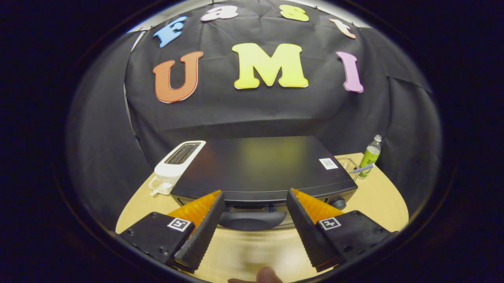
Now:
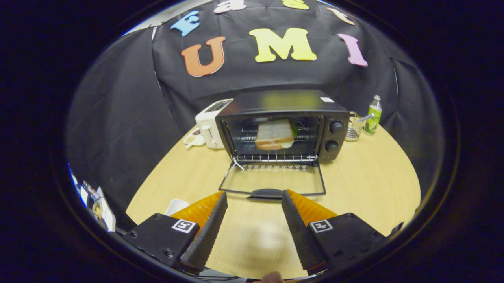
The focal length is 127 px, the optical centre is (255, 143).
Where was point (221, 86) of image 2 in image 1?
[191, 118]
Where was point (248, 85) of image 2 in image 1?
[222, 118]
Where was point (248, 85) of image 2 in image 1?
[223, 118]
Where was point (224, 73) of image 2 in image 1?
[196, 101]
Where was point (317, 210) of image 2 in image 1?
on the gripper
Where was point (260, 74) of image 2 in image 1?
[239, 105]
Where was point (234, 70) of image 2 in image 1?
[208, 98]
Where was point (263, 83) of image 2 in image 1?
[241, 117]
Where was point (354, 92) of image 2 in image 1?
[343, 124]
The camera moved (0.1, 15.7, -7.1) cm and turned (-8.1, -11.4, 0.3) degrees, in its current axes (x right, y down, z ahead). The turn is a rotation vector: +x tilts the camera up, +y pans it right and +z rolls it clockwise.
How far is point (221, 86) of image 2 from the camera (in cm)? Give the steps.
In image 1: (191, 118)
Lens distortion: too large to triangulate
Estimated depth ≈ 63.4 cm
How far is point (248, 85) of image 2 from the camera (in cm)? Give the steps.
In image 1: (223, 118)
Lens distortion: too large to triangulate
Estimated depth ≈ 61.7 cm
